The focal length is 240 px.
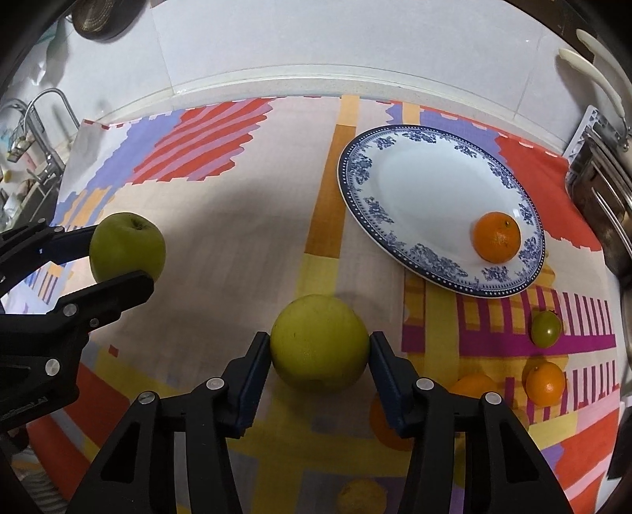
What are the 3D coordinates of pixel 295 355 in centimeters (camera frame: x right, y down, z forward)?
(-1.0, 3.5, 9.7)

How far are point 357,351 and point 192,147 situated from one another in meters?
0.311

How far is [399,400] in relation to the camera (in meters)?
0.069

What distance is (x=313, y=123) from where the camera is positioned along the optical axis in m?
0.265

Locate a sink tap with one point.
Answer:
(47, 148)

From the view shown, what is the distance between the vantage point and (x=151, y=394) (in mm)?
62

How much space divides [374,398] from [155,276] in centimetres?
13.9

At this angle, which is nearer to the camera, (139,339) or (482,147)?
(139,339)

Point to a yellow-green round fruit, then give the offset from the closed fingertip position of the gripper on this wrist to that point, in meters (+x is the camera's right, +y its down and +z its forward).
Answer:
[320, 342], offset (-0.001, -0.008, -0.033)

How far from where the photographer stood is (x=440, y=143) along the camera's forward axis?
0.233m

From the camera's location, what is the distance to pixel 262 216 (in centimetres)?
19.1

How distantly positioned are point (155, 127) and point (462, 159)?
482 millimetres

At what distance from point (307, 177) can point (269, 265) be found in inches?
3.80

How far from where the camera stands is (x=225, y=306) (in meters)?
0.155

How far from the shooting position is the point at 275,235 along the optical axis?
0.181m

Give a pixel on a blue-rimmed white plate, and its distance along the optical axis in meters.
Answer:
(399, 174), 0.210 meters

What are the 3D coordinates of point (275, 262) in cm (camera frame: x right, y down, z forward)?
(-3.1, -0.6, 17.0)

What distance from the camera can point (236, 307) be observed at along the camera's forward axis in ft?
0.507

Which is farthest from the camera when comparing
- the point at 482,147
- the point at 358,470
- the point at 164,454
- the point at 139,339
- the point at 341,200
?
the point at 482,147

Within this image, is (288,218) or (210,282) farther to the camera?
(288,218)
